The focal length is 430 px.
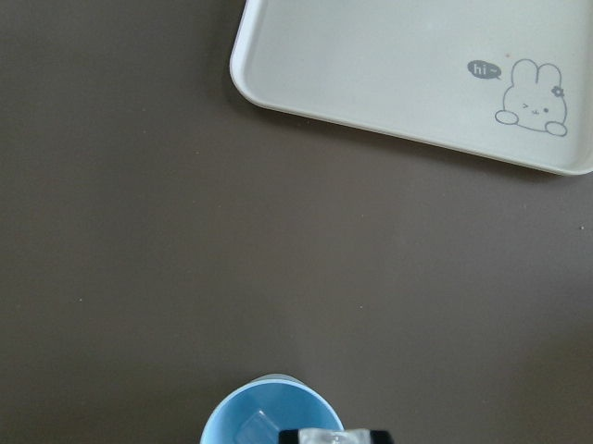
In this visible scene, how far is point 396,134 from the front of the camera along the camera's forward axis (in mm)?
337

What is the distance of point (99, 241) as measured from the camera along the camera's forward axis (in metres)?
0.318

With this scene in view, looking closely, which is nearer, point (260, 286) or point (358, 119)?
point (260, 286)

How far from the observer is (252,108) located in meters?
0.343

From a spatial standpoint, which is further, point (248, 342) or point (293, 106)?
point (293, 106)

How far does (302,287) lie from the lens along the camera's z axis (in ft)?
1.041

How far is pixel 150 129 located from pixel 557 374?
1.173 ft

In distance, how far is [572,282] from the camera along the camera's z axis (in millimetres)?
326

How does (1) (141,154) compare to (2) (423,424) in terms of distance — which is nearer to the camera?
(2) (423,424)

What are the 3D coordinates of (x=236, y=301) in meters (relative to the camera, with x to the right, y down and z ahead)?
(-0.045, 0.059, 0.314)

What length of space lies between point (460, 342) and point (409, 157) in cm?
14.5

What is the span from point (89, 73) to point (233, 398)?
0.897 feet

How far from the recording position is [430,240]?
1.075ft

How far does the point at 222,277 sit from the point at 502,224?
218mm

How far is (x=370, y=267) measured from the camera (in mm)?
322

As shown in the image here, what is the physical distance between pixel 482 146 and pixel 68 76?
335 millimetres

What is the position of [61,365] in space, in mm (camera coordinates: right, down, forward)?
(-166, 102, 301)

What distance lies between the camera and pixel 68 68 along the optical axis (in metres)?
0.343

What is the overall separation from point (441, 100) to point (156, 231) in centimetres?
24.9

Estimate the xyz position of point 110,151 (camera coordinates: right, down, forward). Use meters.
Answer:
(-0.145, -0.054, 0.331)

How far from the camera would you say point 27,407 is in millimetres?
295
